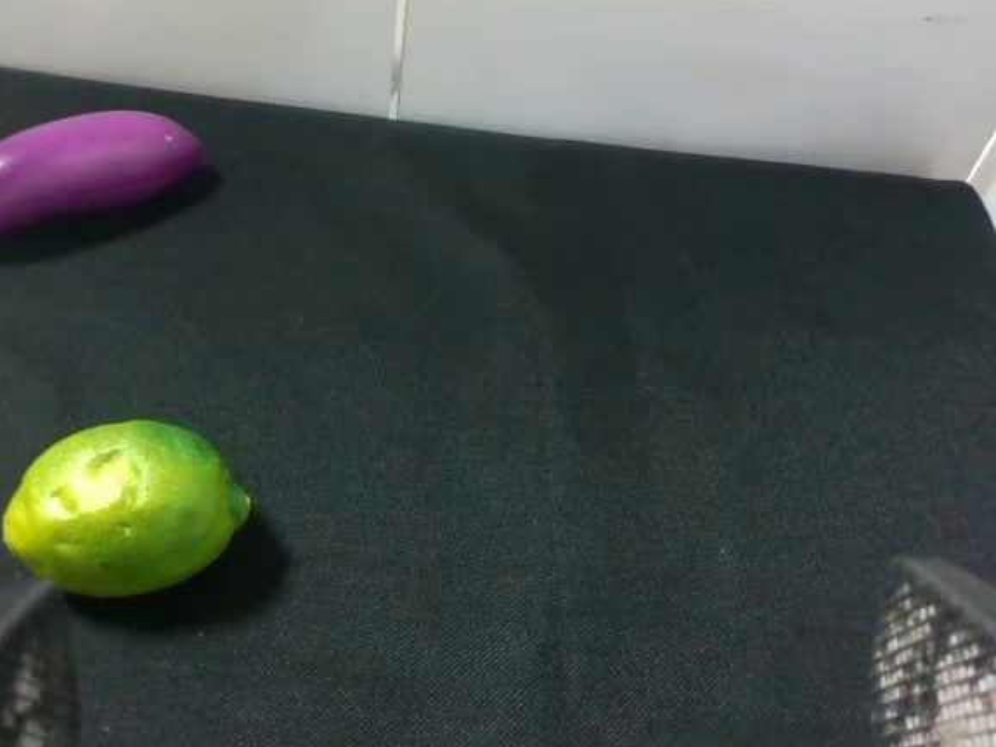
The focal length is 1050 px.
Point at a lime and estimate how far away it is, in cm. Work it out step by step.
Position in the image: (125, 506)
Endpoints: (69, 435), (171, 586)
Apparent size = √((171 − 69)² + (586 − 435)²) = 182 px
Real size ≈ 6.8 cm
Depth = focal length × real size ÷ apparent size = 1050 × 6.8 ÷ 182 = 39.2 cm
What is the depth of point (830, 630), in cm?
44.2
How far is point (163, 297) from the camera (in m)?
0.529
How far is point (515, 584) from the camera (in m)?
0.438
